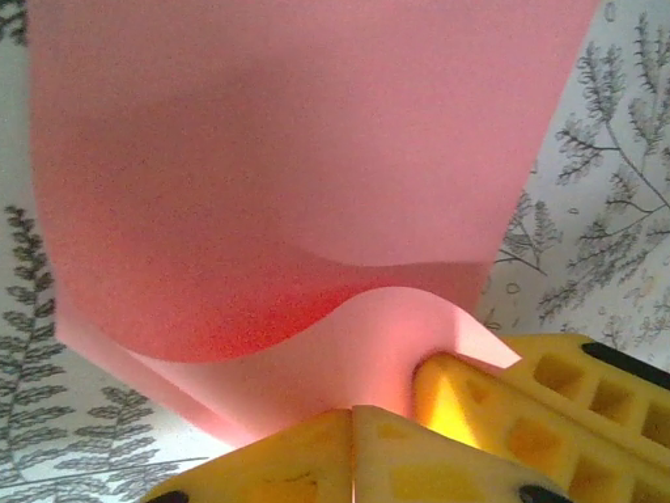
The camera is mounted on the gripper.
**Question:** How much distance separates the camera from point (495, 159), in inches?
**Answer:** 4.4 in

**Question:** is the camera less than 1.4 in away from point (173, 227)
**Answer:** no

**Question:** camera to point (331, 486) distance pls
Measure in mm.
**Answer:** 65 mm

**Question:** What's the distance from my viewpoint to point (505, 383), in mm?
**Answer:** 115 mm

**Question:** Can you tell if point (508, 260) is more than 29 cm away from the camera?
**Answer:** no

